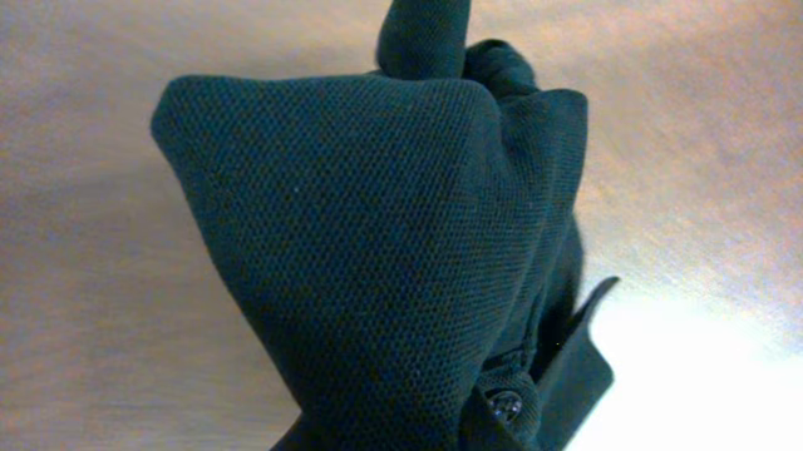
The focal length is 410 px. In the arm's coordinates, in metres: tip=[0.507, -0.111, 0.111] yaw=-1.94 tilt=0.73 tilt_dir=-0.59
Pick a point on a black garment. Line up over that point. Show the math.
Black garment: at (380, 182)
Going straight down, the gripper lands at: (398, 370)
Error right in the image ~ -0.010 m
Error up in the image ~ 0.035 m
Image right, in the arm's axes = (cos(yaw), sin(yaw)) = (cos(-1.94), sin(-1.94)) = (-0.361, -0.933)
Image up, in the arm's axes = (-sin(yaw), cos(yaw)) = (0.933, -0.361)
Move = error right * image right + error up * image up = -0.010 * (-0.361, -0.933) + 0.035 * (0.933, -0.361) = (0.036, -0.003) m
Goal = tip + move = (0.507, -0.111) + (0.036, -0.003) = (0.543, -0.114) m
Distance to move = sqrt(0.036**2 + (-0.003)**2) = 0.036 m
Lined up to begin with (within 0.02 m)? 0.036 >= 0.02, so no
